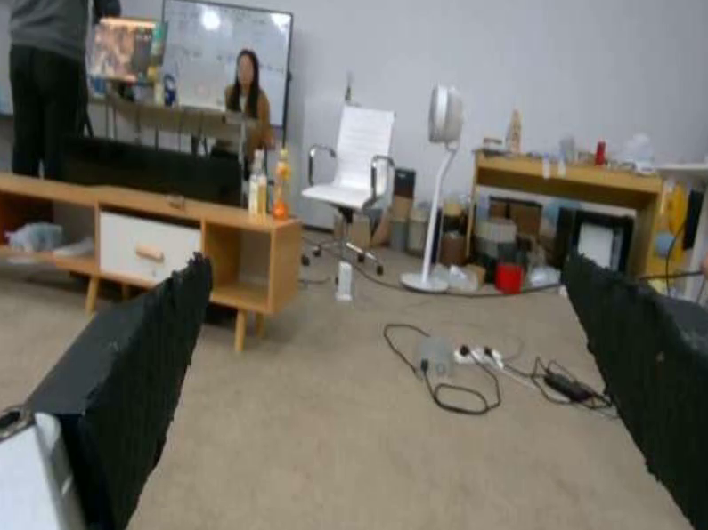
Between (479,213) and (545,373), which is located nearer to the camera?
(545,373)

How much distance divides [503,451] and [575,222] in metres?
2.891

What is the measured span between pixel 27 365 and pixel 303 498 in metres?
0.999

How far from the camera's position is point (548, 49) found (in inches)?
179.40

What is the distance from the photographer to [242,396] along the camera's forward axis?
1421mm

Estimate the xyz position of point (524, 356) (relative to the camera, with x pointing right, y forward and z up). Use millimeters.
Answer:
(838, 2117, -335)

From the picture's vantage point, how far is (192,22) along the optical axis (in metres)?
5.093

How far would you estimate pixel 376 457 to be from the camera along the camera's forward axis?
122.7cm

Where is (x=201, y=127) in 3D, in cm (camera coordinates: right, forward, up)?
(-114.3, 328.3, 77.7)

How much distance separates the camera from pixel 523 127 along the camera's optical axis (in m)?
4.659

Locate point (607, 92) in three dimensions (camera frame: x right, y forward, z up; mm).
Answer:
(2621, 4471, 1342)

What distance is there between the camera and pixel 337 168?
3.534 metres

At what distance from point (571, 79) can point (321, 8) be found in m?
2.790

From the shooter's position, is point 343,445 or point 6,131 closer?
point 343,445

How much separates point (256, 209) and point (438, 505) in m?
1.159

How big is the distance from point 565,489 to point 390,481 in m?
0.512

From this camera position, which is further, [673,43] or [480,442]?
[673,43]

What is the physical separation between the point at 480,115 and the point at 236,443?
4253 mm

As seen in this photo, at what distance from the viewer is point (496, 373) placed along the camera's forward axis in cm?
189.2

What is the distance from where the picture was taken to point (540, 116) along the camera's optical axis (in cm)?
462.1

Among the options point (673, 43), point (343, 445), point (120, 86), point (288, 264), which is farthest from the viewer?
point (673, 43)

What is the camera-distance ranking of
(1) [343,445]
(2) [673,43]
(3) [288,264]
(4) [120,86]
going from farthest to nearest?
(2) [673,43] > (4) [120,86] > (3) [288,264] > (1) [343,445]

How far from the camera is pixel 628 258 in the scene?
12.379 ft
